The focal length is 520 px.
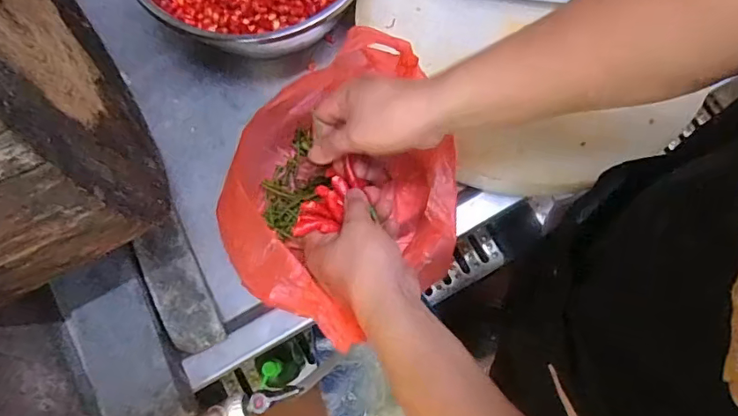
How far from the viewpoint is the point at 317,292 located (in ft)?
1.247

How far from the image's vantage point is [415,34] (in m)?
0.582

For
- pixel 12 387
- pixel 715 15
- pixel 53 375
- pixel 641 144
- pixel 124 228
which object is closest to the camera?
pixel 715 15

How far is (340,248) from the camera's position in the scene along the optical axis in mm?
413

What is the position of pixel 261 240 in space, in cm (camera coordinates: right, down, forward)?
(-8.0, 2.4, 39.2)

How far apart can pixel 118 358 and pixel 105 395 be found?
35 mm

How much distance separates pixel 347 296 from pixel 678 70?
0.277 metres

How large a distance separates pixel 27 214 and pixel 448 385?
0.909ft

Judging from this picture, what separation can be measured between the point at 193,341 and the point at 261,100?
0.282 metres

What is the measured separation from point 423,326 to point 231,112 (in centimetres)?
36.6

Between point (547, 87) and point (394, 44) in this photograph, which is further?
point (394, 44)

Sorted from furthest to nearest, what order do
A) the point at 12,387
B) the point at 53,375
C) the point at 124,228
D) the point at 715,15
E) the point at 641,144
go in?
1. the point at 641,144
2. the point at 53,375
3. the point at 12,387
4. the point at 124,228
5. the point at 715,15

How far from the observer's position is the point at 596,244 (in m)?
0.436

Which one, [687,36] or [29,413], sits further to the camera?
[29,413]

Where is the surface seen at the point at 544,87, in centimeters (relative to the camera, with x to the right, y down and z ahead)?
(12.9, -8.9, 38.6)

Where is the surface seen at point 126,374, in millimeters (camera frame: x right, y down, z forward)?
(-232, 159, 502)

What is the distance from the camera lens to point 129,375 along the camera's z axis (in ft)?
1.646

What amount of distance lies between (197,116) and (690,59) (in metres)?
0.494

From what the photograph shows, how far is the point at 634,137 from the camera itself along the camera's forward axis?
52.6 cm

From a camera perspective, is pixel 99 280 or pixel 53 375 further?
pixel 99 280

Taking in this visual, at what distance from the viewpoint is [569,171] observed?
52.6cm

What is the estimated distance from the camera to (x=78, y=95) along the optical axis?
43.7 cm

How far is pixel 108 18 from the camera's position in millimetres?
635
